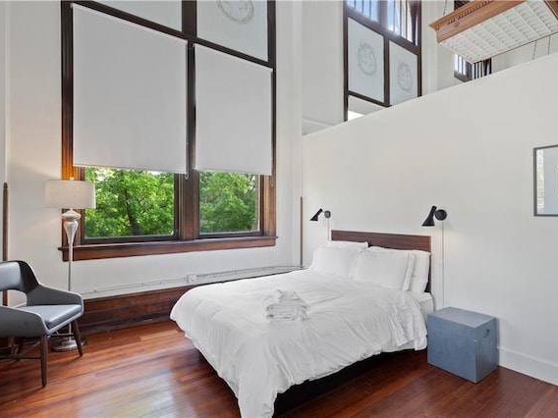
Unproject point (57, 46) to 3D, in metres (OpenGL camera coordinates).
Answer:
(-2.18, 1.60, -3.17)

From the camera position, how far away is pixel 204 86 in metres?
4.01

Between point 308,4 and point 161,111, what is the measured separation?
9.50 feet

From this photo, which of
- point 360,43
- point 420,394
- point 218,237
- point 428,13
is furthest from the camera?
point 428,13

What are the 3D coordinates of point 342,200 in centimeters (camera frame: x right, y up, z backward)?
(83, 11, -412)

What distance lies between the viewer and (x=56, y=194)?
9.29 feet

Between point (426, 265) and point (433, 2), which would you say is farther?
point (433, 2)

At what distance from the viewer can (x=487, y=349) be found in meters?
2.41

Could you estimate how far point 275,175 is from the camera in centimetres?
464

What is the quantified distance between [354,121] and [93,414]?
3.70 metres

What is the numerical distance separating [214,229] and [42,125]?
82.8 inches

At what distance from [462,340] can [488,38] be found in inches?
98.6

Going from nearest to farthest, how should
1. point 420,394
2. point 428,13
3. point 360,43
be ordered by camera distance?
point 420,394 < point 360,43 < point 428,13

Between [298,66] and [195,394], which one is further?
[298,66]

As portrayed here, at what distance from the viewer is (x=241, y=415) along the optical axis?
1.90 m

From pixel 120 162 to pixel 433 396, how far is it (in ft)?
11.7

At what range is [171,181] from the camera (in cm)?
390

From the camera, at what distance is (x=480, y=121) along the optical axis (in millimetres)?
2695

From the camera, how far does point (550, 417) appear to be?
1.90m

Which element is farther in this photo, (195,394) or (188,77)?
(188,77)

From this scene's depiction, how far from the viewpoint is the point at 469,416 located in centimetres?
193

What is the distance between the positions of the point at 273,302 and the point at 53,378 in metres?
1.79

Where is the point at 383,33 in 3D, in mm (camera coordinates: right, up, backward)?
(1927, 3227, -5783)
